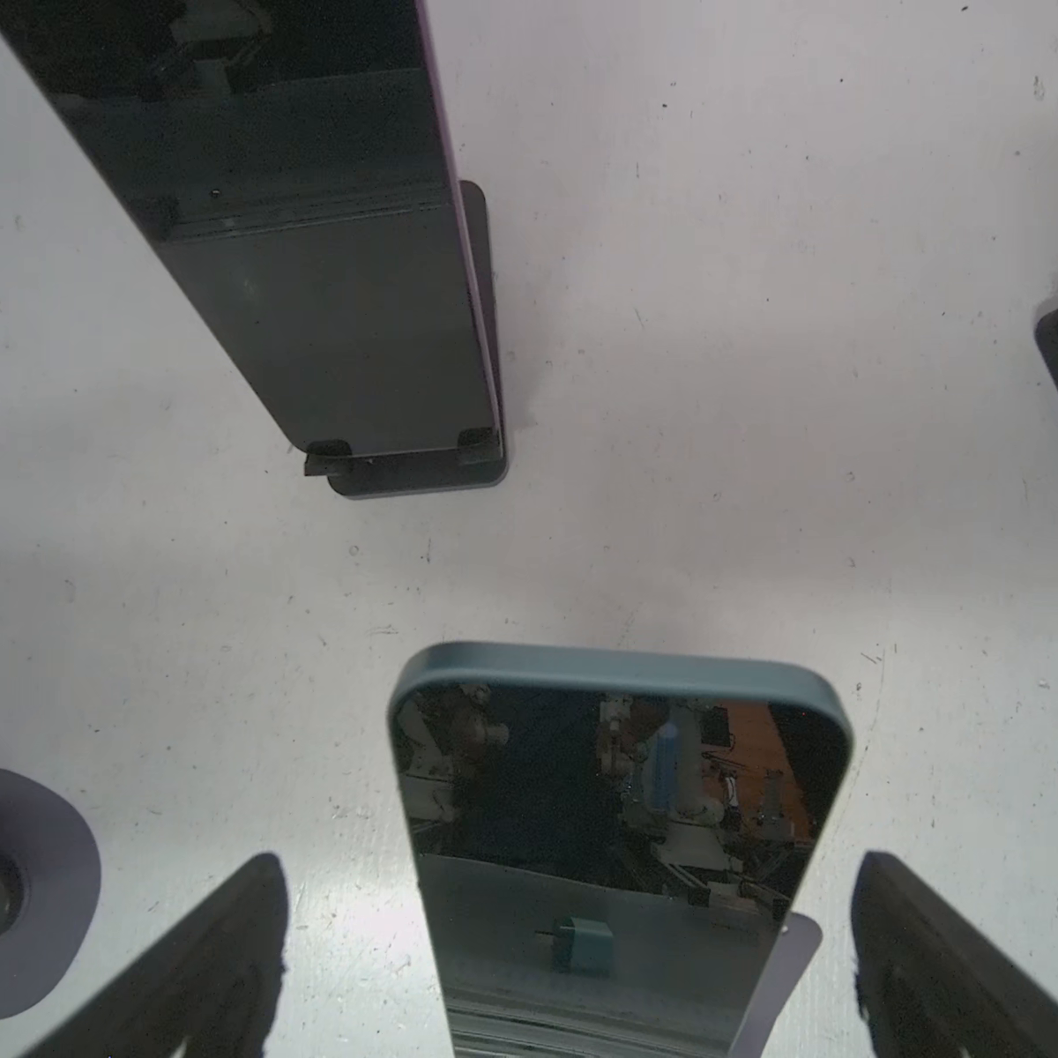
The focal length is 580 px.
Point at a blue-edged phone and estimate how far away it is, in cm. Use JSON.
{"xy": [613, 805], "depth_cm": 9.5}
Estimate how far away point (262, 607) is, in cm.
23.3
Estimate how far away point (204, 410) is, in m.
0.239
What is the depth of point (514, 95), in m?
0.251
